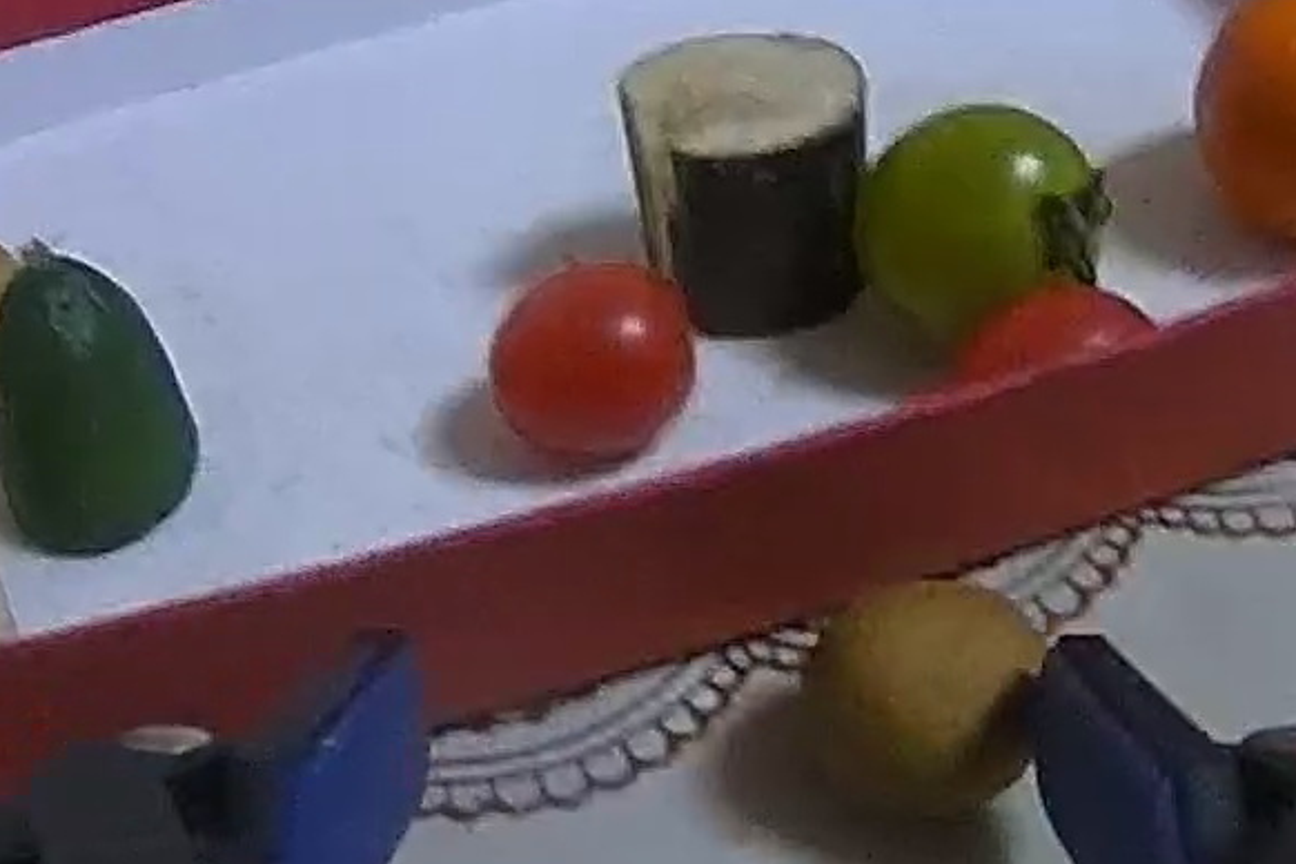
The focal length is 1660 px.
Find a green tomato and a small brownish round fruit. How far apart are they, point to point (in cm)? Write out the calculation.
Green tomato: pixel (976, 219), depth ≈ 21.3 cm
Small brownish round fruit: pixel (920, 698), depth ≈ 15.9 cm
Gap in the image plane ≈ 5.0 cm
Depth gap = 21.3 − 15.9 = 5.4 cm
Straight-line distance = √(gap in the image plane² + depth gap²) = √(5.0² + 5.4²) = 7.4 cm
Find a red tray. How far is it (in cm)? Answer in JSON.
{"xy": [560, 582], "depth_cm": 17.3}
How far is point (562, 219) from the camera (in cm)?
26.8
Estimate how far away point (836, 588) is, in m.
0.190
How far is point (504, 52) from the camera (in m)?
0.315
